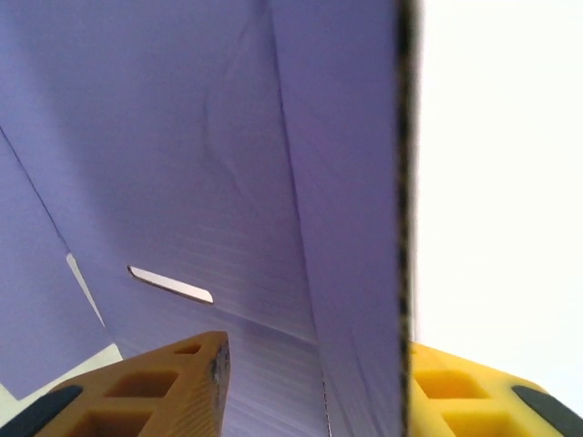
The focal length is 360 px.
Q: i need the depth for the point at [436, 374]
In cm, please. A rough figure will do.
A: 7 centimetres
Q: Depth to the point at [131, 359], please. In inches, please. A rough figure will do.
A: 3 inches
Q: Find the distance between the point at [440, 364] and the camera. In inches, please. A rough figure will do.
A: 3 inches
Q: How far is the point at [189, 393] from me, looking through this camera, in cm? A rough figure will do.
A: 6 centimetres
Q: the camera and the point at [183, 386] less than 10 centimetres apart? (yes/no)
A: yes
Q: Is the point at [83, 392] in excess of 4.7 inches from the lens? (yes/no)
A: no
